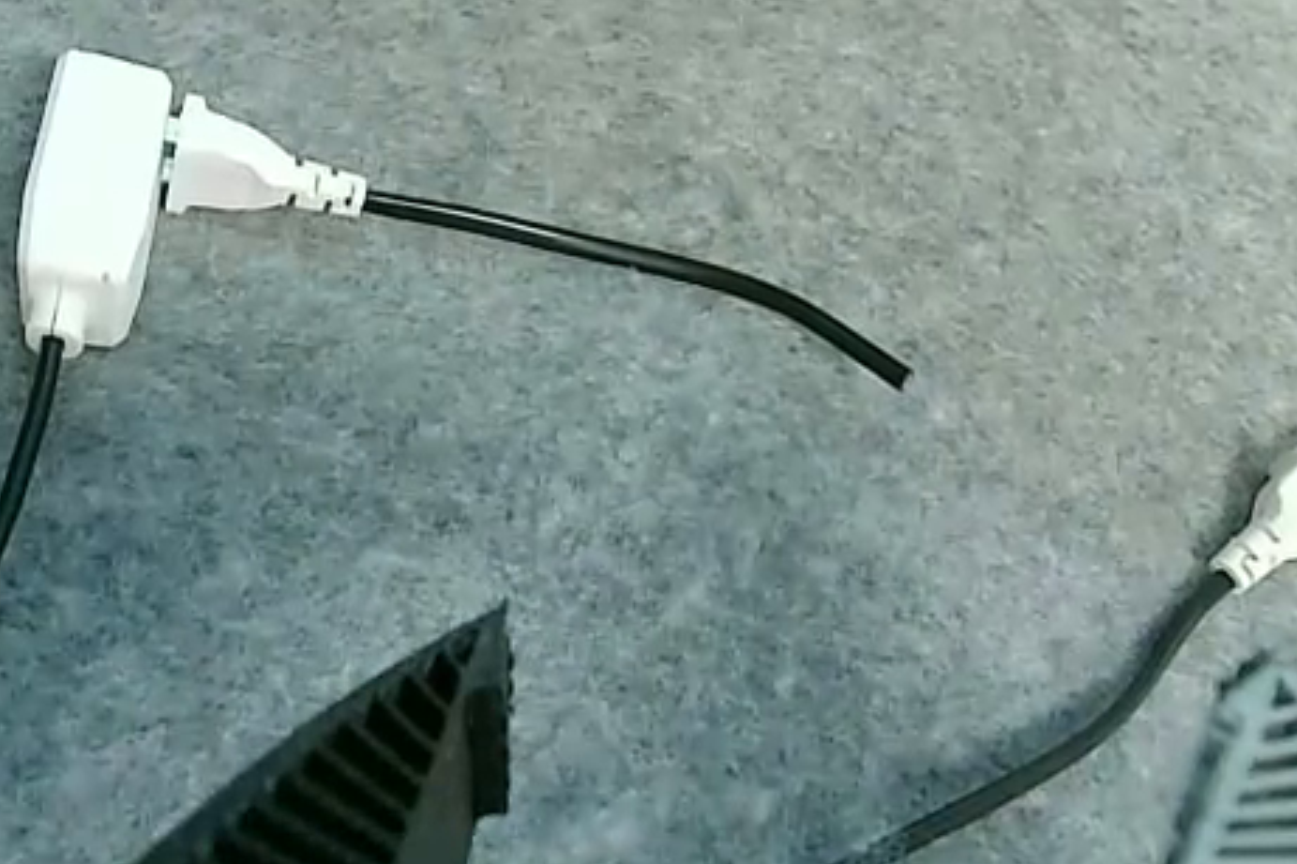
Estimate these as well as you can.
Is the white connector at (226, 164) neither right of the centre nor in the exact middle of the photo?
=> yes
Is a rightward sweep from the image centre the one that risks meeting the plug at (94, 173)?
=> no
